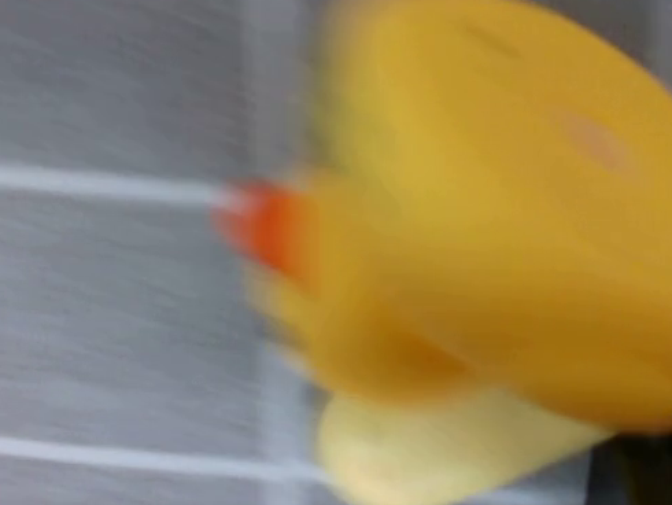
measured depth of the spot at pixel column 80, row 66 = 12.1cm.
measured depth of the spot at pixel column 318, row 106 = 12.2cm.
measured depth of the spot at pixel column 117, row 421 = 13.7cm.
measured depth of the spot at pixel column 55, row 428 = 13.7cm.
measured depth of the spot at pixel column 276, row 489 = 13.8cm.
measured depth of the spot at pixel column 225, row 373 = 13.4cm.
